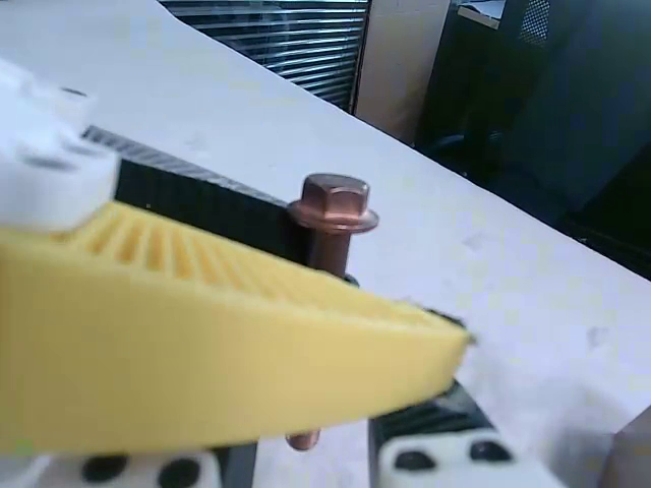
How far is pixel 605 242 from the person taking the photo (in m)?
0.601

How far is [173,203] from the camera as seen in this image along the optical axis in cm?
9.3

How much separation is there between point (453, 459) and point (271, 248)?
0.053m

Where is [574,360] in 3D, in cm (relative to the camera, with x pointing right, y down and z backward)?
(15.6, 7.6, -30.2)

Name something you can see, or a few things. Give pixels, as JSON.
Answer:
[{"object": "beige panel", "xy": [402, 61]}]

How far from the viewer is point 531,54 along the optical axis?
0.448 meters

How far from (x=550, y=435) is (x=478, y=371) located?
49 mm

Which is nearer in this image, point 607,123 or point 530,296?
point 530,296

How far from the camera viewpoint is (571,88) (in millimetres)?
420

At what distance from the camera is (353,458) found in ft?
0.692

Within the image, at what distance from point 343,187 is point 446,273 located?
10.27 inches

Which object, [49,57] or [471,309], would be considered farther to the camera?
[49,57]

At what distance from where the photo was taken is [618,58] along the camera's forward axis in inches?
15.40

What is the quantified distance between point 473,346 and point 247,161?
0.770 feet

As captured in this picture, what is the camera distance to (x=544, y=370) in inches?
11.33

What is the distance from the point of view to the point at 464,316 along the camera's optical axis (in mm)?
307

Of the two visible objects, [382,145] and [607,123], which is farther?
[382,145]

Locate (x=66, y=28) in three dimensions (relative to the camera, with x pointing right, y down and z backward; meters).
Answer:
(-0.298, -0.239, -0.507)
